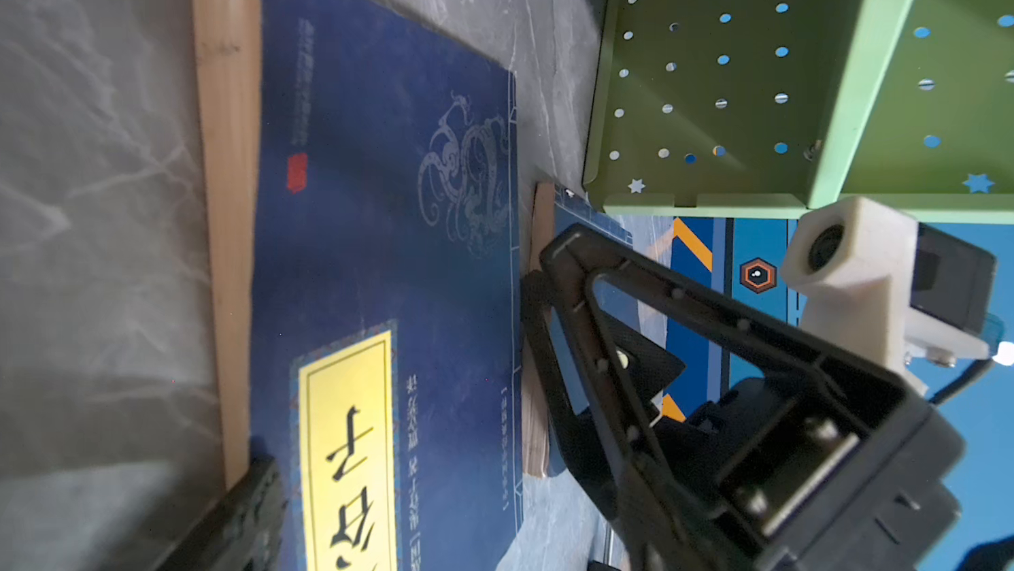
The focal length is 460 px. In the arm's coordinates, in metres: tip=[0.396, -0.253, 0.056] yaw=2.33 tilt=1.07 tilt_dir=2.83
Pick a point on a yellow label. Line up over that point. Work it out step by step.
Yellow label: at (345, 384)
Spot straight below the gripper: (343, 447)
Error right in the image: about 0.001 m
Error up in the image: about 0.014 m
Image right, in the arm's axes = (cos(yaw), sin(yaw)) = (cos(2.33), sin(2.33)) = (-0.688, 0.725)
Image up, in the arm's axes = (-sin(yaw), cos(yaw)) = (-0.725, -0.688)
Move = error right * image right + error up * image up = 0.001 * (-0.688, 0.725) + 0.014 * (-0.725, -0.688) = (-0.011, -0.009) m
Target = tip + move = (0.396, -0.253) + (-0.011, -0.009) = (0.385, -0.262) m
Distance to move = sqrt((-0.011)^2 + (-0.009)^2) = 0.014 m
Lined up to begin with (within 0.02 m)? 0.014 < 0.02, so yes
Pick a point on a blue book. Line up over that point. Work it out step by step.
Blue book: at (385, 244)
Spot straight below the gripper: (343, 447)
Error right in the image: about 0.016 m
Error up in the image: about 0.044 m
Image right, in the arm's axes = (cos(yaw), sin(yaw)) = (cos(2.33), sin(2.33)) = (-0.688, 0.725)
Image up, in the arm's axes = (-sin(yaw), cos(yaw)) = (-0.725, -0.688)
Move = error right * image right + error up * image up = 0.016 * (-0.688, 0.725) + 0.044 * (-0.725, -0.688) = (-0.043, -0.019) m
Target = tip + move = (0.396, -0.253) + (-0.043, -0.019) = (0.353, -0.272) m
Distance to move = sqrt((-0.043)^2 + (-0.019)^2) = 0.047 m
Lined up to begin with (within 0.02 m)? 0.047 >= 0.02, so no
